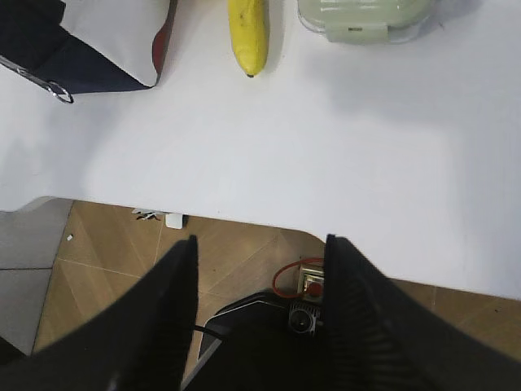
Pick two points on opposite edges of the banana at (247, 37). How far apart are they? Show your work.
Real size ~ 3.2 cm
Edge pixels: (231, 39), (267, 36)
Size in the image = sqrt((267 - 231)**2 + (39 - 36)**2) = 36 px
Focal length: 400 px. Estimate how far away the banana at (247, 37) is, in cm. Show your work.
Distance = focal length * real size / size in the image = 400 * 3.2 / 36 = 35.6 cm
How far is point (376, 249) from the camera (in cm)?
31.0
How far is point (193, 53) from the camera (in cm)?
41.1
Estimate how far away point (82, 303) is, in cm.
142.6
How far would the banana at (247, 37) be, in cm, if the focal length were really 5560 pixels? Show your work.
Distance = focal length * real size / size in the image = 5560 * 3.2 / 36 = 494.2 cm
